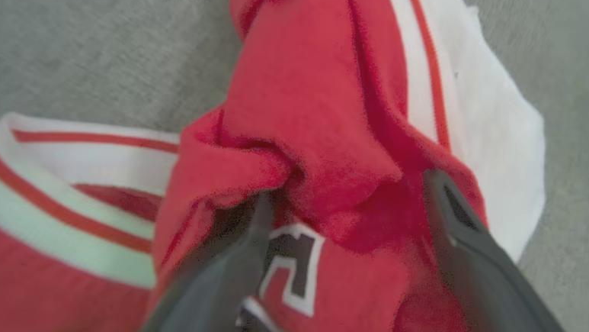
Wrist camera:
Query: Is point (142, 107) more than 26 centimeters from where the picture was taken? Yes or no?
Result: No
